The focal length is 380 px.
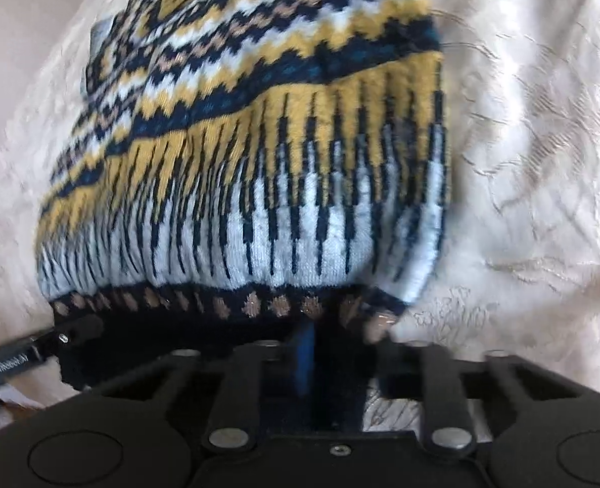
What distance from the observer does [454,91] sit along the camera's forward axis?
4.75 inches

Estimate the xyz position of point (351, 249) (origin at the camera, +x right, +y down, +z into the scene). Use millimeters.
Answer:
(18, 2, 133)

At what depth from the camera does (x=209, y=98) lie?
193 millimetres

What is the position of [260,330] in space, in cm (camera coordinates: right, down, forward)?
(-1.7, 3.6, 15.5)

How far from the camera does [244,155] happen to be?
0.164 metres

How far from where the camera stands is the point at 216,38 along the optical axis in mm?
210

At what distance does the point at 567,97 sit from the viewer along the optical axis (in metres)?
0.093

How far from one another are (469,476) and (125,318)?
0.707 feet

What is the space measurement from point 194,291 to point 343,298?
78mm

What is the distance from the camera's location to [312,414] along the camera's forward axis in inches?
4.69

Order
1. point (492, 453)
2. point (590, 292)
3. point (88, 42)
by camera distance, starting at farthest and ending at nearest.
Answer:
point (88, 42) → point (590, 292) → point (492, 453)

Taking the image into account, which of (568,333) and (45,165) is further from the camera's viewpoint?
(45,165)

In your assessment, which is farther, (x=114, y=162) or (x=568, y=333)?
(x=114, y=162)

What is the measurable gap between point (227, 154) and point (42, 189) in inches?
12.95

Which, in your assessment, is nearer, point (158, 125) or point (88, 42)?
point (158, 125)

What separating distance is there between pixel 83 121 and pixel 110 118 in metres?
0.082

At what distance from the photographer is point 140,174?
0.667 feet

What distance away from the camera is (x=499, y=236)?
108 mm

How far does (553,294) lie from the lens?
0.311ft

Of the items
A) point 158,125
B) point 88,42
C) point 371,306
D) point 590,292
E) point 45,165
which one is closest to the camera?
point 590,292

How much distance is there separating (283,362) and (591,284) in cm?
9.2

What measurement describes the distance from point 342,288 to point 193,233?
79 mm

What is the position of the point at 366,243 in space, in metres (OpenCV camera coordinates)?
(0.023, 0.000, 0.130)
